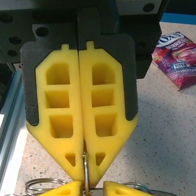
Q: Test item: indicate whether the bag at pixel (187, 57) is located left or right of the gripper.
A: right
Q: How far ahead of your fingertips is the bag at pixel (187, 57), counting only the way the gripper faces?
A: about 14.7in
